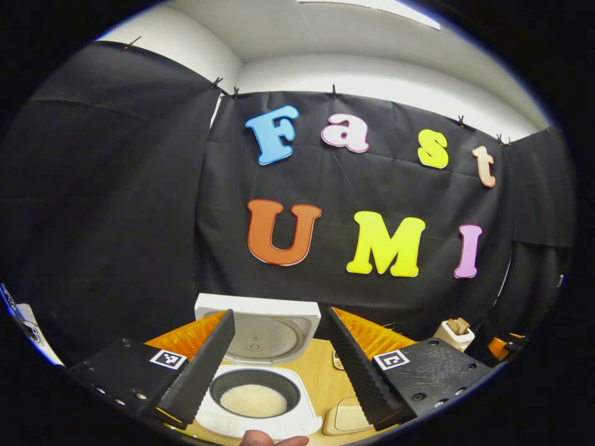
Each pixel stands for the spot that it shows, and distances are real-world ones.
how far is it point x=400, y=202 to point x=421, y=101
71.7 centimeters
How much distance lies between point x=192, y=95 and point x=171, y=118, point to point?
19.8 centimeters
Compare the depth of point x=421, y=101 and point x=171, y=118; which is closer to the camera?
Point x=171, y=118
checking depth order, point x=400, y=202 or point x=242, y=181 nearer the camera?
Point x=400, y=202
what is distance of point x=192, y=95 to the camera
65.5 centimeters
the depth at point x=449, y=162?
68.1 centimeters
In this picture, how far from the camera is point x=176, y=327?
65.3 centimeters
